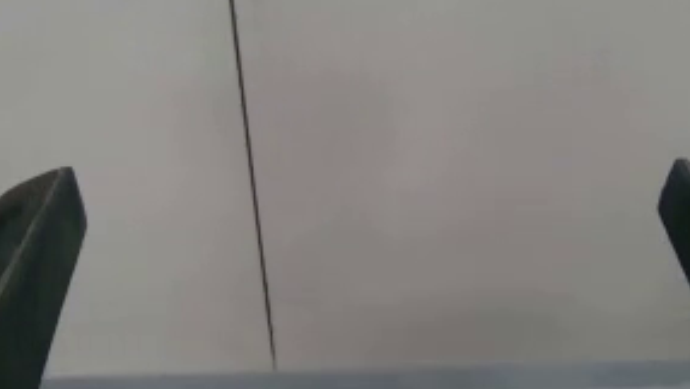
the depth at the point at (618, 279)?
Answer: approx. 70.4 centimeters
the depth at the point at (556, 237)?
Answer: approx. 66.3 centimeters
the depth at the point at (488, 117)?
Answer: approx. 57.4 centimeters
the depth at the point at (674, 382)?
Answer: approx. 88.3 centimeters
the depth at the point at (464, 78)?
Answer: approx. 55.1 centimeters
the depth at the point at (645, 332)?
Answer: approx. 75.8 centimeters
